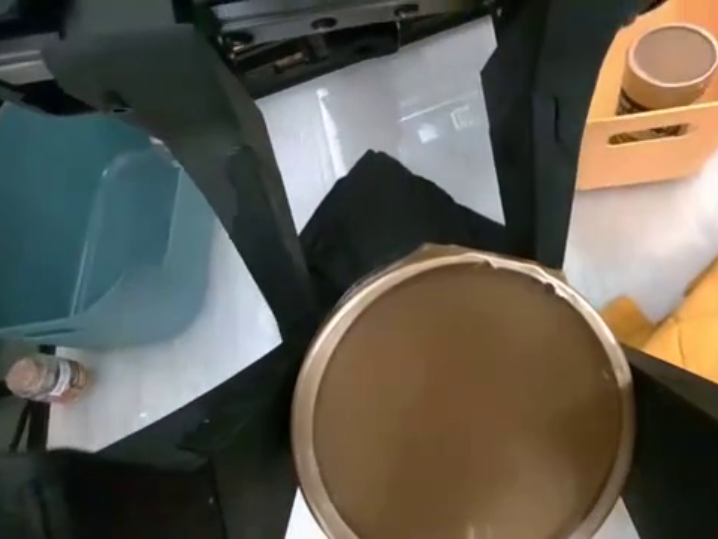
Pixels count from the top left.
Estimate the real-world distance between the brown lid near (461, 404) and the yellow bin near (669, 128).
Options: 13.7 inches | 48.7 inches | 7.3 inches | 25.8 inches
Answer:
13.7 inches
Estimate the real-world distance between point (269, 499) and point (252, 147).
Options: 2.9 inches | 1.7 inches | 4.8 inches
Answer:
2.9 inches
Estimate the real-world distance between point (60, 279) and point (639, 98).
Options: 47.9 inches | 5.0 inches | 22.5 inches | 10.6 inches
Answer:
22.5 inches
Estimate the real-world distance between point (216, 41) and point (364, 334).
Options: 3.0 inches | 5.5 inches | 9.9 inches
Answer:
3.0 inches
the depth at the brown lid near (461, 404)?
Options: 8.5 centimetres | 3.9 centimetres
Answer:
8.5 centimetres
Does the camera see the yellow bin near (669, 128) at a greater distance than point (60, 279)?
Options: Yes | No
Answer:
No
